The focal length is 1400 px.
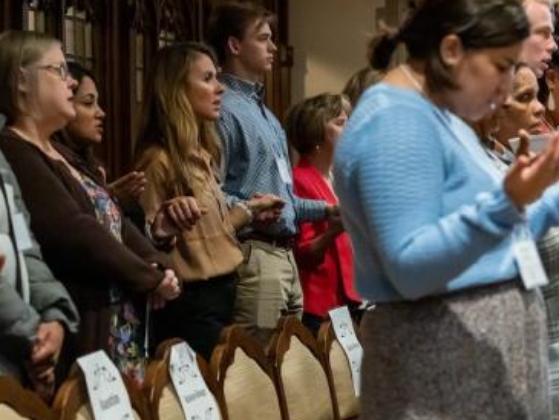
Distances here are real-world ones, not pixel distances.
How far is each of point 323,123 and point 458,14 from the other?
2.83 metres

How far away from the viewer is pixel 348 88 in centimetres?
491

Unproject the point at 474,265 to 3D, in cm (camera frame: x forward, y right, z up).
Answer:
(190, 27, -8)

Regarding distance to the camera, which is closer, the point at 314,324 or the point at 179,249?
the point at 179,249

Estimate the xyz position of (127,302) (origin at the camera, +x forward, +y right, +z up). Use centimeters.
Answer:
(327, -35, -22)

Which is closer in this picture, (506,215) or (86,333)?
(506,215)

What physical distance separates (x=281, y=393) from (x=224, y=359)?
30 centimetres

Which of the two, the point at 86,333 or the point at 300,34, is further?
the point at 300,34

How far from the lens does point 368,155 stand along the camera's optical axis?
1883mm

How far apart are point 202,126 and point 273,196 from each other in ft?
0.95

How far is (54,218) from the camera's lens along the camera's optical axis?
10.0 feet

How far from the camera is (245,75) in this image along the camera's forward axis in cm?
450

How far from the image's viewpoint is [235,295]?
13.0 ft

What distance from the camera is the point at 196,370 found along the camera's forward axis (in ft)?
9.74

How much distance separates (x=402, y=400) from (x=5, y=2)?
3.49 meters

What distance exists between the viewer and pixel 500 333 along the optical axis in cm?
191

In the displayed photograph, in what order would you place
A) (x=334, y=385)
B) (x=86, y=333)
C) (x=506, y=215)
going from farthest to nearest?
(x=334, y=385) → (x=86, y=333) → (x=506, y=215)

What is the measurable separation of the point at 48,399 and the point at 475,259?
127 cm

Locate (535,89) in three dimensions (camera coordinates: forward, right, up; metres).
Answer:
(2.99, 0.55, 0.26)

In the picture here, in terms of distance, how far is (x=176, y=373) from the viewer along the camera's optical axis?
113 inches

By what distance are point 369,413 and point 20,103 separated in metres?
1.44

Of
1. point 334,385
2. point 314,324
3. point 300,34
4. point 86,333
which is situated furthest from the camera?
point 300,34

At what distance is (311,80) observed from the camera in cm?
832
